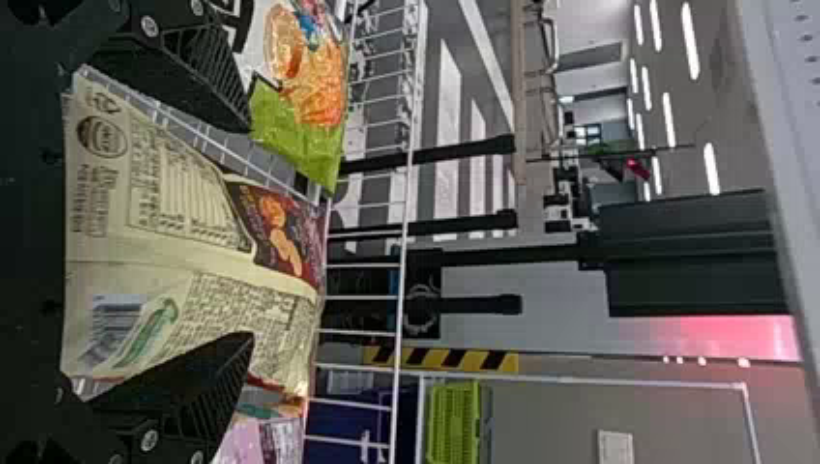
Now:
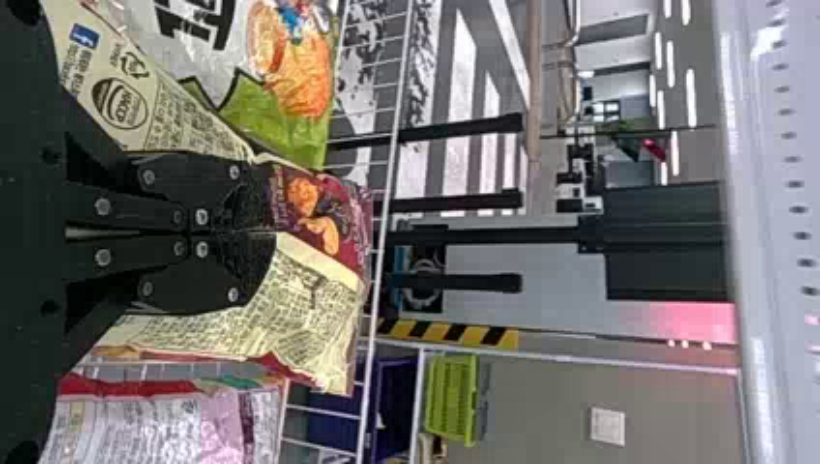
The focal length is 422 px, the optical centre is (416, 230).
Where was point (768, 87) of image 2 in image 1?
[801, 80]
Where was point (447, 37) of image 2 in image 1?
[433, 66]
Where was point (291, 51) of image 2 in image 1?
[308, 57]
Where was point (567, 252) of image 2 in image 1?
[567, 270]
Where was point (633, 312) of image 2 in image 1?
[633, 329]
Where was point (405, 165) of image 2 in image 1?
[396, 190]
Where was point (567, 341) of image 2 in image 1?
[568, 362]
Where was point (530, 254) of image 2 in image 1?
[529, 273]
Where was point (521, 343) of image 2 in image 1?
[521, 366]
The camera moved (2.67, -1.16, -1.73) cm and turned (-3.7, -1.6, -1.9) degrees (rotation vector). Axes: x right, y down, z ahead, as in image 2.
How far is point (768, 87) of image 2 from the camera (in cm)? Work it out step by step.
Match in image 1: (801, 80)
Lens distortion: small
Corrected for the turn = (801, 80) rotated by (3.7, 1.6, 1.9) degrees = (839, 58)
Parallax in x = 839 - 768 = 71 px
Pixels from centre = 839 - 416 = 423 px
Depth = (focal length * move right - pixels from centre * move ahead) / parallax = (422 * 2.67 - 423 * (-1.73)) / 71 = (1126.74 - (-731.79)) / 71 = 1858.53 / 71 = 26.2 cm
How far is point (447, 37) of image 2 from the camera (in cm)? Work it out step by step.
Match in image 1: (433, 66)
Lens distortion: small
Corrected for the turn = (433, 66) rotated by (3.7, 1.6, 1.9) degrees = (452, 34)
Parallax in x = 452 - 447 = 5 px, too small to triangulate
Estimated depth ~ 329.4 cm
